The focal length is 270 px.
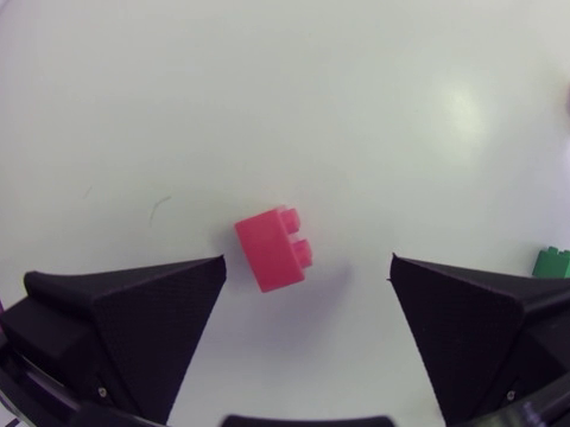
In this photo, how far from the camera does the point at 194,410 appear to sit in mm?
158

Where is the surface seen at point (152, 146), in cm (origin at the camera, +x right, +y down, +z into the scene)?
(-7.8, -3.7, 14.1)

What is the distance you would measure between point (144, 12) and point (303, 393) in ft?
0.927

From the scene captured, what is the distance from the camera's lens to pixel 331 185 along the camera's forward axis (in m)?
0.133

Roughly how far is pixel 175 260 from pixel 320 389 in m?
0.120

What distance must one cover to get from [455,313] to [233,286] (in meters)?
0.112

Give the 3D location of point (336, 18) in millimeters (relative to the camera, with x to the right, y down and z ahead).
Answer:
(28, -112, 123)

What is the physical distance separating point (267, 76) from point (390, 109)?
0.068 m

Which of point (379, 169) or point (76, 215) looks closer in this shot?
point (379, 169)

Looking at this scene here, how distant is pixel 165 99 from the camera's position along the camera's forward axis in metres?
0.138

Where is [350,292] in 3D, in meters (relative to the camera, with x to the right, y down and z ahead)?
(0.035, 0.043, 0.137)

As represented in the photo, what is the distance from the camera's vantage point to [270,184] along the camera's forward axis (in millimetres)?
136

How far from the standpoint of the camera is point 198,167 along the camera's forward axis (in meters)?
0.139

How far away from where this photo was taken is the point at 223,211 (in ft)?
0.459

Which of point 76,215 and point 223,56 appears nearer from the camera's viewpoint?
point 223,56

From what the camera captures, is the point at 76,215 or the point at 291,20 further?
the point at 76,215

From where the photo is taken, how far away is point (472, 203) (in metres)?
0.126

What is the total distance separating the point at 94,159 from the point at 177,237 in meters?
0.084

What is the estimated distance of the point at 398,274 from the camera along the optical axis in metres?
0.104

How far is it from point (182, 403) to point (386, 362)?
0.501 feet

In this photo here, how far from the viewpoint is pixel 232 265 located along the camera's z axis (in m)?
0.142
